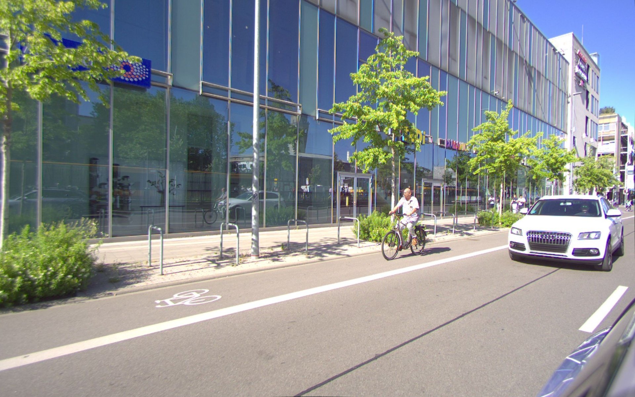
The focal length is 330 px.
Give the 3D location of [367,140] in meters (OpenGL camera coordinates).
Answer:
(1.92, 1.85, -11.60)

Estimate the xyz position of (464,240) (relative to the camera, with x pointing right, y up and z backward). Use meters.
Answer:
(5.45, -1.59, -11.81)

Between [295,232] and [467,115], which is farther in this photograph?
[467,115]

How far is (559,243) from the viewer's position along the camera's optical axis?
7.20 meters

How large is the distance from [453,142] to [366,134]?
11598 mm

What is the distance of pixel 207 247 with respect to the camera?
29.0 ft

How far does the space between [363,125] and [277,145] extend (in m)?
5.25

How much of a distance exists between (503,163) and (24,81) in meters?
18.4

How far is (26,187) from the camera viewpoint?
8.05 m

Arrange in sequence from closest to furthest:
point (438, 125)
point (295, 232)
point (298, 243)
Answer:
point (298, 243) < point (295, 232) < point (438, 125)

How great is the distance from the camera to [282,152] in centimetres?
1653

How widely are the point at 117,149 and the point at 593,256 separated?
11869 millimetres

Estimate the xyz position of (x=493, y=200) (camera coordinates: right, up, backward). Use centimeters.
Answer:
(1563, -48, -2850)

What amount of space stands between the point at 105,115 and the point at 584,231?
12106mm

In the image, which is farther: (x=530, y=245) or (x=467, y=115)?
(x=467, y=115)

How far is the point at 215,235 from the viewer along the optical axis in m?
10.8

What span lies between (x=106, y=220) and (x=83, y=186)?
1.03 metres

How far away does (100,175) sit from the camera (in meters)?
8.98

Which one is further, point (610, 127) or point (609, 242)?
point (610, 127)

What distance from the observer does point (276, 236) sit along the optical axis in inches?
438

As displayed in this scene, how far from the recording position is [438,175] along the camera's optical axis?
19931 mm

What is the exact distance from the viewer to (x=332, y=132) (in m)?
12.7

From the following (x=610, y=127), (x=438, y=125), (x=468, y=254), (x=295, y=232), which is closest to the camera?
(x=468, y=254)
